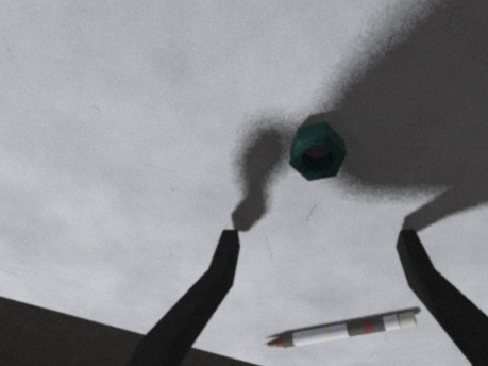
the nut z-depth:
0.136 m.
the pen distance (gripper tips):
0.088 m.
the spot at pixel [166, 212] from gripper fingertips:
0.074 m.
